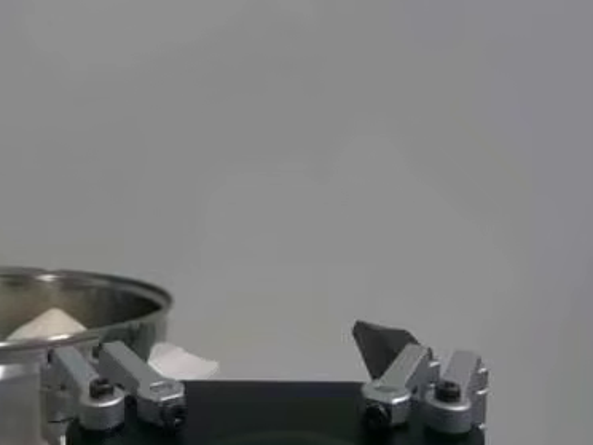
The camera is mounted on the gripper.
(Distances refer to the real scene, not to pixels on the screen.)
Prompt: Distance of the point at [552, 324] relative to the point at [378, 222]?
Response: 198 mm

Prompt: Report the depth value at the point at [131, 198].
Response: 676 mm

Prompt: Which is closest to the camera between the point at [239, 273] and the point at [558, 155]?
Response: the point at [558, 155]

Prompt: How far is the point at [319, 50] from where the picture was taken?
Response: 619 mm

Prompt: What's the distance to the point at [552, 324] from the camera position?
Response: 564 mm

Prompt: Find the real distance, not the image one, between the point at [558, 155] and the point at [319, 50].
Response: 275 mm

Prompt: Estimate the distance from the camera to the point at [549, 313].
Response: 563 mm

